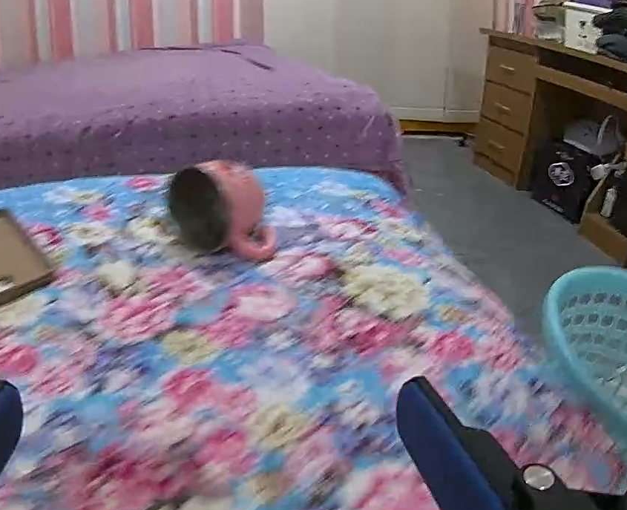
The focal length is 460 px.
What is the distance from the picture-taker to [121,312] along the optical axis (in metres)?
0.315

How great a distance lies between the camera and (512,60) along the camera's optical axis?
199.1 centimetres

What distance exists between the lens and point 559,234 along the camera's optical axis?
1.746 meters

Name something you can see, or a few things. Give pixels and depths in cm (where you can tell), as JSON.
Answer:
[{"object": "flowered quilt", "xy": [206, 354], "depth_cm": 28.9}, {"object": "glossy pink mug", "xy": [217, 209]}, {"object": "tan phone case", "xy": [2, 257], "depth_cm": 35.0}]

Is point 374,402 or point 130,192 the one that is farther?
point 130,192

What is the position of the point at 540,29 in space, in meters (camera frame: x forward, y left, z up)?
(2.115, -1.347, 1.208)

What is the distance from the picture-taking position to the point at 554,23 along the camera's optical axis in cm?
199.2

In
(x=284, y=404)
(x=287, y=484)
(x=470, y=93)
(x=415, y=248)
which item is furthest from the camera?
(x=470, y=93)

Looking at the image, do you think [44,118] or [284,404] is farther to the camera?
[44,118]

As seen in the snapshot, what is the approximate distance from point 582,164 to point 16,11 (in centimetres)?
328.0

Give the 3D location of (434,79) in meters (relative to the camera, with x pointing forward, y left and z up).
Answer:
(2.692, -0.810, 1.081)

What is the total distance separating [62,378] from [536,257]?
5.374 ft

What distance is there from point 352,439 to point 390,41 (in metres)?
2.663

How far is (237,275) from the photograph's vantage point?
37.2cm

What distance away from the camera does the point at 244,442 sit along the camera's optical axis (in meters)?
0.233

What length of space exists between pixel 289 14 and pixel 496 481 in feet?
8.319

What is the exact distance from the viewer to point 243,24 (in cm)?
269.3

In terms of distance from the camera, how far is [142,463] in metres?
0.209
